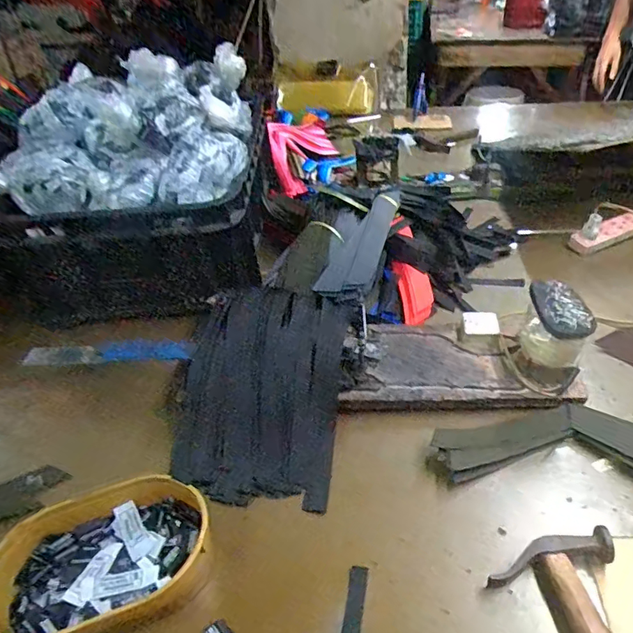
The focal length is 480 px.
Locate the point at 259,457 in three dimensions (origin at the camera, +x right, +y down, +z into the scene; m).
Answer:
(-0.063, 0.160, 0.539)

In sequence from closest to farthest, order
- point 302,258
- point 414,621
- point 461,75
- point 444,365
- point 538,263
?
point 414,621
point 444,365
point 302,258
point 538,263
point 461,75

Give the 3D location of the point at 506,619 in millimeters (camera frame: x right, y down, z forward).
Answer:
(168, 268, 391)

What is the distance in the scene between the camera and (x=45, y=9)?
4.744 ft

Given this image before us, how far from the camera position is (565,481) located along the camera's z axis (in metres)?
0.485

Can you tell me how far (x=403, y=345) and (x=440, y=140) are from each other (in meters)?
0.779

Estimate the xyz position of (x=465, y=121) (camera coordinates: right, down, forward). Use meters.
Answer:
(0.788, -1.011, 2.576)

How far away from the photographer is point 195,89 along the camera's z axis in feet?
2.488

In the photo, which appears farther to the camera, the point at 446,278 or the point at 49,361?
the point at 446,278

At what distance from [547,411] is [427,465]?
0.530 feet

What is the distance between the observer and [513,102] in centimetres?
251.1

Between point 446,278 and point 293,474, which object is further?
point 446,278

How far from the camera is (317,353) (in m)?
0.588

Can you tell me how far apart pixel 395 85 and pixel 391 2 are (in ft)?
0.646

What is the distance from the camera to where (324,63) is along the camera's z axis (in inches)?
56.08

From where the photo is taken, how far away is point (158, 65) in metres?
0.750

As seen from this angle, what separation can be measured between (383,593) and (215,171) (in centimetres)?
56.9

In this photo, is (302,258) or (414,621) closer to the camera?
(414,621)

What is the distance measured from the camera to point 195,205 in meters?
0.691

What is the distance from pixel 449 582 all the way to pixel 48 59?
1.417m

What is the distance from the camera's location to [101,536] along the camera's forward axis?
49.0 cm

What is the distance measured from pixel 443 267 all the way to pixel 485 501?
0.408m

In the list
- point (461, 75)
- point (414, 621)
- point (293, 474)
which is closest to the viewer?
point (414, 621)
